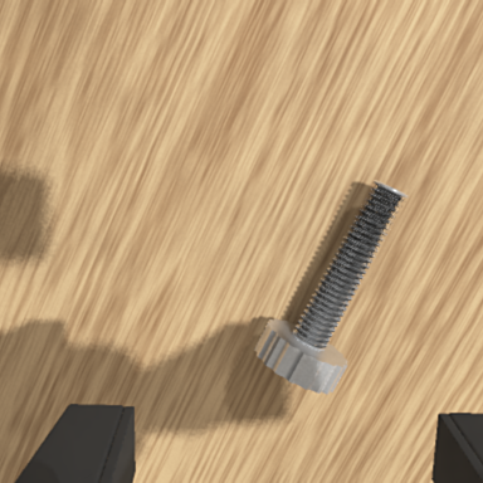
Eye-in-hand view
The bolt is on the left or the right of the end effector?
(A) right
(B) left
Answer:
(A)
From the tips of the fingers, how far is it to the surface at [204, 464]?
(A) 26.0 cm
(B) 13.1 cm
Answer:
(B)
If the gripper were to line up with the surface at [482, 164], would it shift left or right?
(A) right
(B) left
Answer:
(A)
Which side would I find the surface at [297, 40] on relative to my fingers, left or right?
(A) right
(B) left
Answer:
(A)
